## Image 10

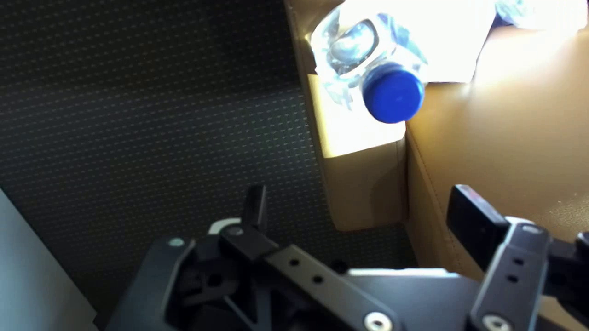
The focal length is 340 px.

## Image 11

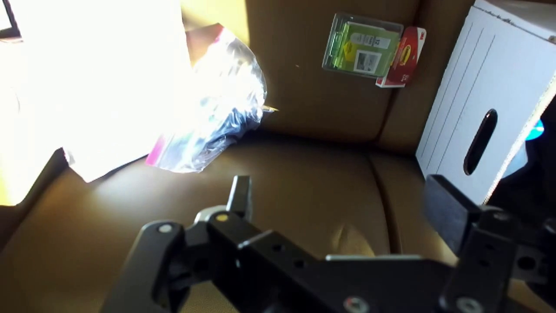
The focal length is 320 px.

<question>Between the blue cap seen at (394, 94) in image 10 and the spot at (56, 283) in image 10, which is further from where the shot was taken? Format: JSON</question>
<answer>{"result": "spot at (56, 283) in image 10"}</answer>
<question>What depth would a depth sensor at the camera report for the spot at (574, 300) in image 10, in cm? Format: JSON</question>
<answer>{"result_cm": 11.4}</answer>
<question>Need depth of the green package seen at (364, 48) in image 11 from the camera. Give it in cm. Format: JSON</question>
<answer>{"result_cm": 55.4}</answer>
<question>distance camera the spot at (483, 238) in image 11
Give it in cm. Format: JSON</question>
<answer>{"result_cm": 9.7}</answer>
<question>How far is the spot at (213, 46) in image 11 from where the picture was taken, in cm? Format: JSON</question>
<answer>{"result_cm": 55.7}</answer>
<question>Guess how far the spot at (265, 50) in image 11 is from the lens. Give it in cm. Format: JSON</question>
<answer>{"result_cm": 57.6}</answer>
